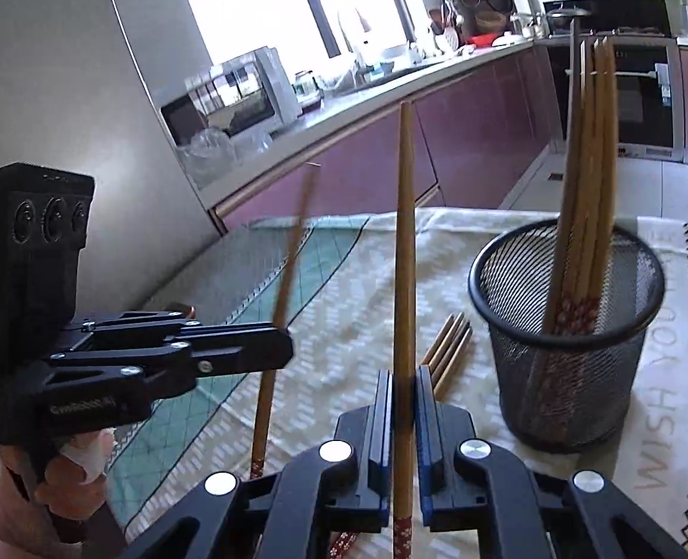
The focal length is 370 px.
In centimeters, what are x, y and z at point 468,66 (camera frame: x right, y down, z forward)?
(48.1, -89.0, 127.2)

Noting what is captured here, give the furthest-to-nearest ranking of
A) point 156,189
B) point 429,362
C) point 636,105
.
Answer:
1. point 636,105
2. point 156,189
3. point 429,362

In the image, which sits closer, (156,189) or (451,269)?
(451,269)

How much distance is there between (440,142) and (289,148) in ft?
2.115

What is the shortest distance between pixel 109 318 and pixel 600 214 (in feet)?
0.851

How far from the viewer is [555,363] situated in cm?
12.0

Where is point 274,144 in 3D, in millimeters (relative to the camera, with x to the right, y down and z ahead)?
(-164, -302, 785)

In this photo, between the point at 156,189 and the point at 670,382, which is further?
the point at 156,189

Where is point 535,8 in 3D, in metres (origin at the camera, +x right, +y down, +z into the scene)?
(1.269, -1.990, 1.838)

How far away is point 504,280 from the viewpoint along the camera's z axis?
17.5 cm

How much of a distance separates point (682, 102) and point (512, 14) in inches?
54.55

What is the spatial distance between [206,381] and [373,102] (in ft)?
2.944

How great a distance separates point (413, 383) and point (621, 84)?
2363 mm

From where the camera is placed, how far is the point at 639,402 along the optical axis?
0.501 feet

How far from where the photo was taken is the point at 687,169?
4.459 ft

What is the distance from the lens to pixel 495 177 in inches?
61.19

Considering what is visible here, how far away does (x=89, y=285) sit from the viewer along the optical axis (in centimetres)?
49.2

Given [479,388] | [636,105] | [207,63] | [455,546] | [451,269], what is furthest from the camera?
[636,105]

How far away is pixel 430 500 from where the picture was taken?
0.067 metres

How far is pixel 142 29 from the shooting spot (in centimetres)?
91.8

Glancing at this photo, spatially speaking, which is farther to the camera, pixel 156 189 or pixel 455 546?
pixel 156 189

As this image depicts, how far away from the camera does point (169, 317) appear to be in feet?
0.611

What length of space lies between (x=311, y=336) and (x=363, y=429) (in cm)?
24.2
